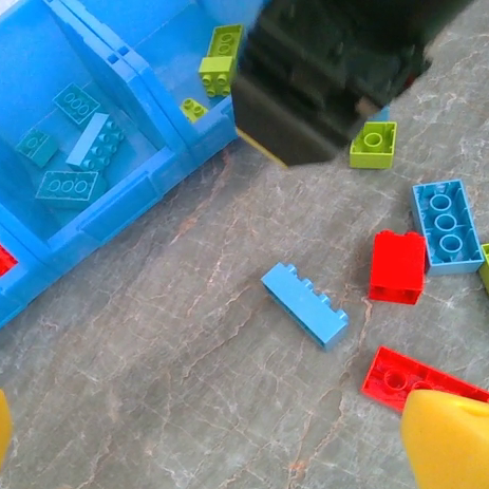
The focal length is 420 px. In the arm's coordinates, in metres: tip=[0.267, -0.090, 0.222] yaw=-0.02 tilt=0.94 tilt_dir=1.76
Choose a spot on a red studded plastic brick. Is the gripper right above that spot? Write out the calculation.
Red studded plastic brick: at (397, 269)
Spot straight below the gripper: (295, 441)
Error right in the picture ≈ 0.080 m
Error up in the picture ≈ 0.101 m
Picture right, in the arm's axes = (cos(yaw), sin(yaw)) = (cos(-0.02), sin(-0.02)) = (1.000, -0.020)
Picture up, in the arm's axes = (-sin(yaw), cos(yaw)) = (0.020, 1.000)
Move = error right · picture right + error up · picture up = 0.080 · (1.000, -0.020) + 0.101 · (0.020, 1.000) = (0.082, 0.099) m
Target = tip + move = (0.267, -0.090) + (0.082, 0.099) = (0.349, 0.009) m
Distance to move = √(0.082² + 0.099²) = 0.129 m
Lined up (within 0.02 m)? 0.129 ≥ 0.02, so no
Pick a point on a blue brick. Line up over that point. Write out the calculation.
Blue brick: at (324, 324)
Spot straight below the gripper: (295, 441)
Error right in the picture ≈ 0.030 m
Error up in the picture ≈ 0.070 m
Picture right, in the arm's axes = (cos(yaw), sin(yaw)) = (cos(-0.02), sin(-0.02)) = (1.000, -0.020)
Picture up, in the arm's axes = (-sin(yaw), cos(yaw)) = (0.020, 1.000)
Move = error right · picture right + error up · picture up = 0.030 · (1.000, -0.020) + 0.070 · (0.020, 1.000) = (0.031, 0.069) m
Target = tip + move = (0.267, -0.090) + (0.031, 0.069) = (0.298, -0.021) m
Distance to move = √(0.031² + 0.069²) = 0.076 m
Already lined up (within 0.02 m)? 0.076 ≥ 0.02, so no
